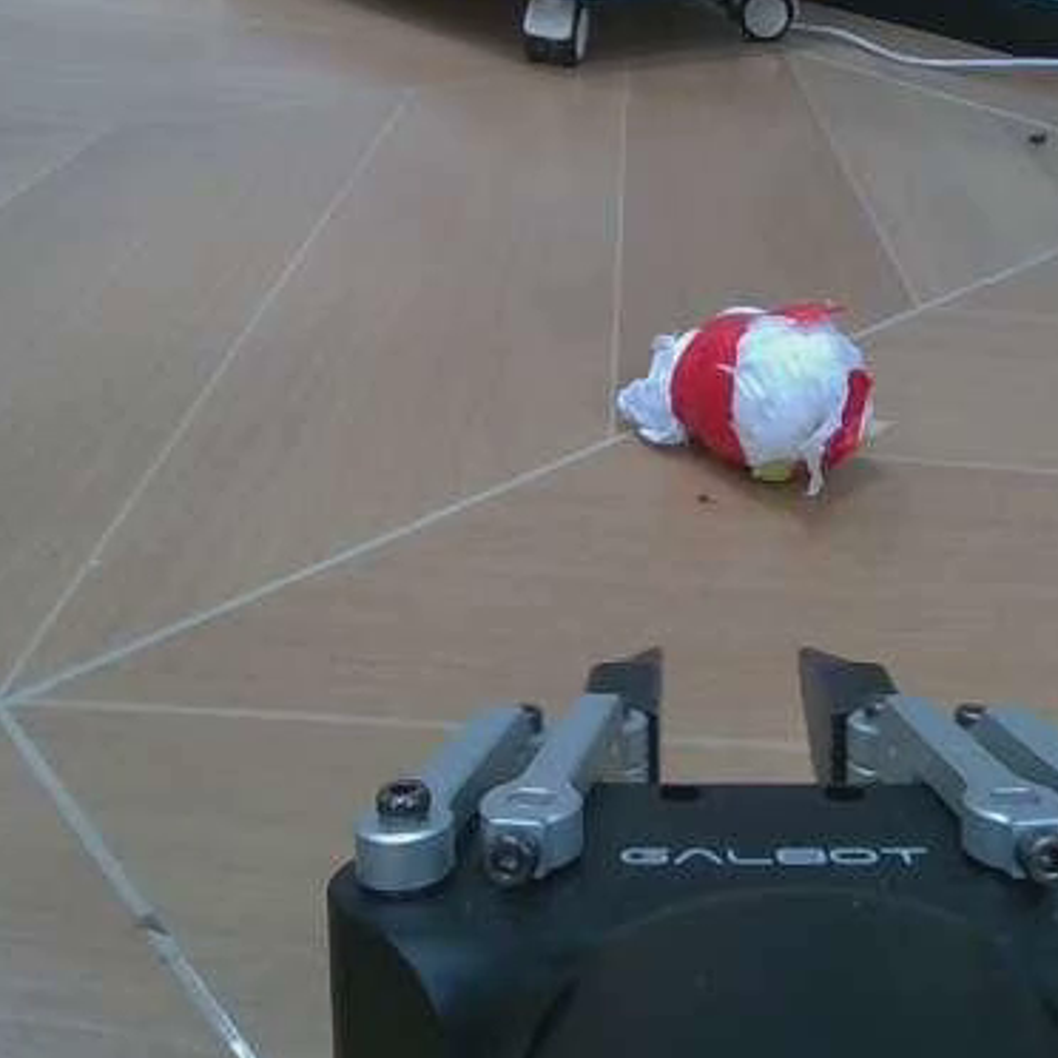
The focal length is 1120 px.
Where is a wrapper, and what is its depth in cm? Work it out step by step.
Location: (752, 391)
Opposite edges: (653, 347), (875, 419)
Size in the image = √((875 − 653)² + (419 − 347)²) = 233 px
Physical size ≈ 7.9 cm
Distance = focal length × physical size / size in the image = 1120 × 7.9 / 233 = 38.0 cm
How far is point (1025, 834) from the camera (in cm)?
12.3
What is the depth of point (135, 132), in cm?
61.4
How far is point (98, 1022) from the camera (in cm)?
19.7
